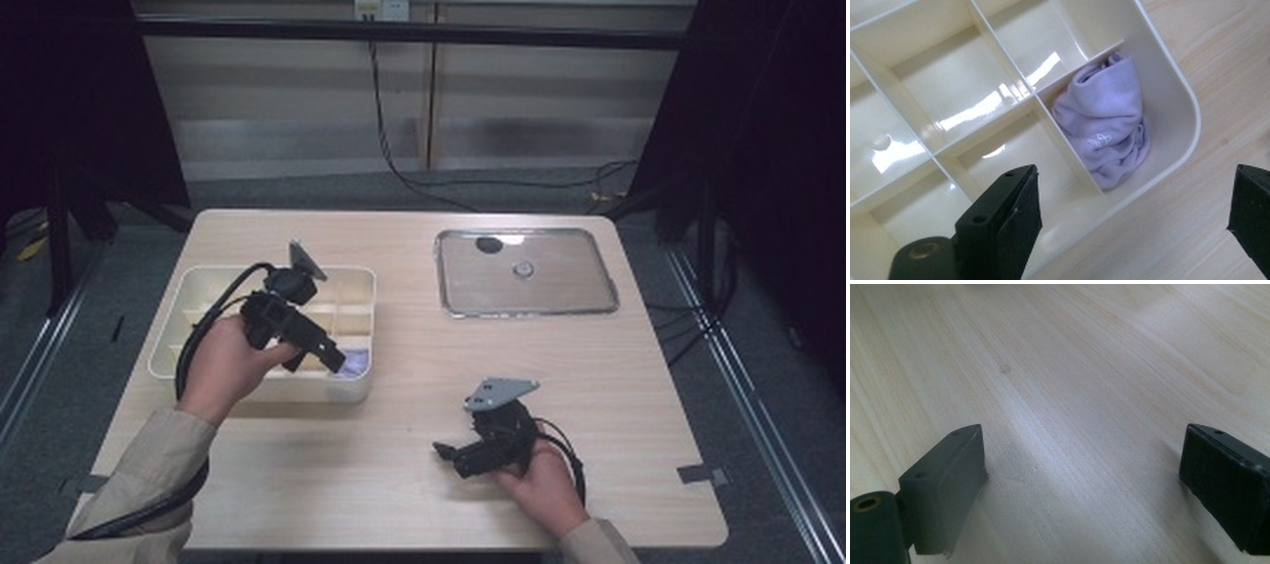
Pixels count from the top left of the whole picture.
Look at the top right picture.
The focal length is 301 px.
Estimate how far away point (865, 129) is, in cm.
17.1
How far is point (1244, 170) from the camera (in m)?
0.09
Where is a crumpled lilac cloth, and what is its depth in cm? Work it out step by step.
Position in the image: (1110, 135)
Endpoints: (1071, 145), (1142, 100)
Size in the image = sqrt((1142 - 1071)**2 + (145 - 100)**2) = 84 px
Real size ~ 4.8 cm
Depth = focal length * real size / size in the image = 301 * 4.8 / 84 = 17.2 cm
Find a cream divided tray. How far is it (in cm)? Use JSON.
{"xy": [1186, 120], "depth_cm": 15.1}
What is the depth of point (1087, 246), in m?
0.21
